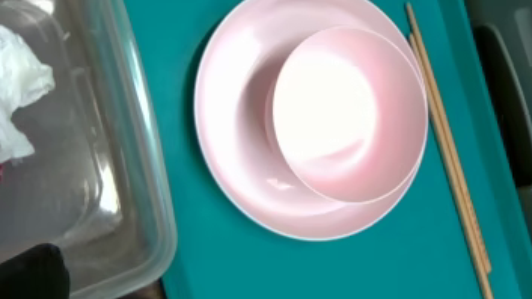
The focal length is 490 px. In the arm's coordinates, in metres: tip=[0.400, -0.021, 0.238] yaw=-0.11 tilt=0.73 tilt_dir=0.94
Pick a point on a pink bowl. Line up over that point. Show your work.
Pink bowl: pixel (350, 106)
Spot straight below the gripper: (172, 215)
Error right in the picture ≈ 0.147 m
Error up in the picture ≈ 0.072 m
Picture right, in the arm's axes = (cos(yaw), sin(yaw)) = (cos(-0.11), sin(-0.11)) = (0.994, -0.110)
Picture up, in the arm's axes = (-sin(yaw), cos(yaw)) = (0.110, 0.994)
Move = error right × picture right + error up × picture up = 0.147 × (0.994, -0.110) + 0.072 × (0.110, 0.994) = (0.154, 0.055) m
Goal = tip + move = (0.400, -0.021) + (0.154, 0.055) = (0.554, 0.034) m
Distance to move = √(0.154² + 0.055²) = 0.164 m
Already lined up (within 0.02 m)? 0.164 ≥ 0.02, so no
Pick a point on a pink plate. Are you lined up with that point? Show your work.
Pink plate: pixel (296, 8)
Spot straight below the gripper: (172, 215)
Error right in the picture ≈ 0.098 m
Error up in the picture ≈ 0.141 m
Picture right, in the arm's axes = (cos(yaw), sin(yaw)) = (cos(-0.11), sin(-0.11)) = (0.994, -0.110)
Picture up, in the arm's axes = (-sin(yaw), cos(yaw)) = (0.110, 0.994)
Move = error right × picture right + error up × picture up = 0.098 × (0.994, -0.110) + 0.141 × (0.110, 0.994) = (0.113, 0.129) m
Goal = tip + move = (0.400, -0.021) + (0.113, 0.129) = (0.513, 0.108) m
Distance to move = √(0.113² + 0.129²) = 0.171 m
Lined up (within 0.02 m)? 0.171 ≥ 0.02, so no
